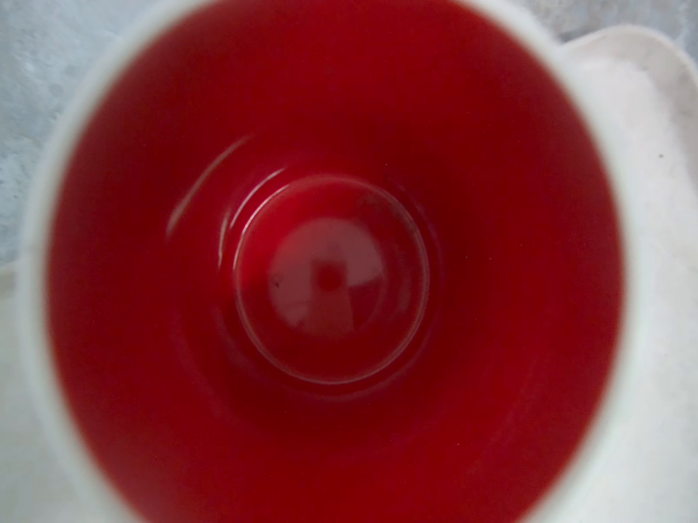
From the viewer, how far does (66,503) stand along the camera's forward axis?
10.4 centimetres

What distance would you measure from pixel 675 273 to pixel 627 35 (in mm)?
101

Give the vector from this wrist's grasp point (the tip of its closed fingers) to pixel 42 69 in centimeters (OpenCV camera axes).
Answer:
(-11.9, -12.6, 2.2)

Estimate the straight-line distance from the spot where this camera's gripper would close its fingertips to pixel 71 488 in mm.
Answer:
105

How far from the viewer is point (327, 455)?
0.076 metres

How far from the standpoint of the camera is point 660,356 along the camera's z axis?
14.0 cm

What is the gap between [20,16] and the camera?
11.4 centimetres

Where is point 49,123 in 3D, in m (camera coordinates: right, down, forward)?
(-0.122, -0.052, 0.114)

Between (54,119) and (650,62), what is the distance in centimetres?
25.6

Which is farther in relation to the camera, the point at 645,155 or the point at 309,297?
the point at 645,155

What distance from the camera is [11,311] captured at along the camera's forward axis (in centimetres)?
10.5

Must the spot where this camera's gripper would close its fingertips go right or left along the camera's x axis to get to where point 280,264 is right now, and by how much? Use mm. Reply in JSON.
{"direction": "left", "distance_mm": 21}

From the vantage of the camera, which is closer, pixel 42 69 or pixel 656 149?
pixel 42 69

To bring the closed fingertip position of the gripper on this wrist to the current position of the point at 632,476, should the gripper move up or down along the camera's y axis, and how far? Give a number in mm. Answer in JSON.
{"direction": "down", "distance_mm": 36}

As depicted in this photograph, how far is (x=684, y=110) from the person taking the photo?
0.469 feet

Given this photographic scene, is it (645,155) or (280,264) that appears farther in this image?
(645,155)

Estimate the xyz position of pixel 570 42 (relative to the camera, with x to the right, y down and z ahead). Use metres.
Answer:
(0.104, -0.097, 0.147)

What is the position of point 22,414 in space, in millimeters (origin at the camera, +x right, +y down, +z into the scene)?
(-125, 54, 104)

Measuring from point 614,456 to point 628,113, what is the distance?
0.145m

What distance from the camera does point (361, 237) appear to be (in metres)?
0.114

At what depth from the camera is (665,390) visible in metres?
0.139

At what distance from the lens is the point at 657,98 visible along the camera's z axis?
14.5cm

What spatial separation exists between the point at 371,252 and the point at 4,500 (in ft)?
0.539

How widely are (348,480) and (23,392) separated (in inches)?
5.09

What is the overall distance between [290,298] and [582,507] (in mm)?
153
